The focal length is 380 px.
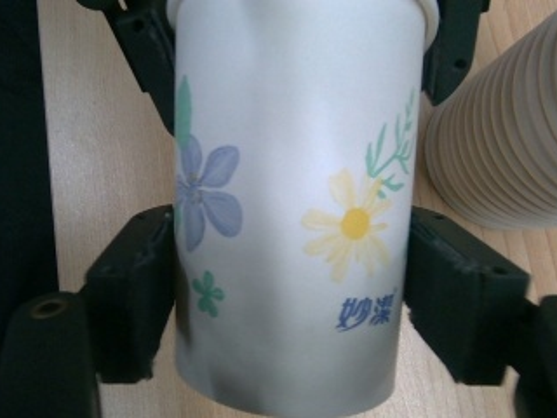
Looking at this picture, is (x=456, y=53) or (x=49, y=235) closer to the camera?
(x=456, y=53)

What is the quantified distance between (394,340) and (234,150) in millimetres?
48

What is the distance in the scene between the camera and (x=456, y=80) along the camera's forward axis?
96 mm

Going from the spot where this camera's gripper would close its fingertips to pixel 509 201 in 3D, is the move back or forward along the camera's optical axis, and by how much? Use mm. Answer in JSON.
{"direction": "forward", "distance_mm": 32}

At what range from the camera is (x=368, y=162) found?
0.201ft

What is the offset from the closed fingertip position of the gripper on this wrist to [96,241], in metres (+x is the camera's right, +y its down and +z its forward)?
(-0.082, 0.008, 0.051)

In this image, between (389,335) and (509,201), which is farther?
(509,201)

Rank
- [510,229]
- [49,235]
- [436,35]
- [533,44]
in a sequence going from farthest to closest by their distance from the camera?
1. [49,235]
2. [510,229]
3. [533,44]
4. [436,35]

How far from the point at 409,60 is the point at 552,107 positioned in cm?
7.1

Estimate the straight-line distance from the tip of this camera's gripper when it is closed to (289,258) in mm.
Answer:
52

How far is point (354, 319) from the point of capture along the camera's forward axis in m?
0.066

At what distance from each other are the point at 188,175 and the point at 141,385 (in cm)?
13.0

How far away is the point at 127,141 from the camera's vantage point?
0.170 metres

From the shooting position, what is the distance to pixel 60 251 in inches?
6.35

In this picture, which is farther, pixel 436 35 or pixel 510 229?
pixel 510 229

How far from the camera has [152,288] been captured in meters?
0.069

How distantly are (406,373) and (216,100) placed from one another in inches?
6.09

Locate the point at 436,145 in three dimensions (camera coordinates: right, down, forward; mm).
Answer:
(70, -28, 174)

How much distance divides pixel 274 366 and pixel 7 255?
187 millimetres

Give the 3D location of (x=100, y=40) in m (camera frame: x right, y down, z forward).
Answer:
(-0.086, -0.081, 0.175)

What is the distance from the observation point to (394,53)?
0.062 meters

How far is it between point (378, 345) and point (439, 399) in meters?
0.124

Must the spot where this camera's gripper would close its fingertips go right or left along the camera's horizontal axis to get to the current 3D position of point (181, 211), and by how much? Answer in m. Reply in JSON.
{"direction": "left", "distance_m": 0.018}

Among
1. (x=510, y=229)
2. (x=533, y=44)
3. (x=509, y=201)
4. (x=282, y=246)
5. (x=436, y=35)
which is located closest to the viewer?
(x=282, y=246)

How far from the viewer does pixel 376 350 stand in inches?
2.77

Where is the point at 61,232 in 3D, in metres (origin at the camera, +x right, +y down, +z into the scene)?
(-0.097, 0.011, 0.162)

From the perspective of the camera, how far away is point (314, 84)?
57mm
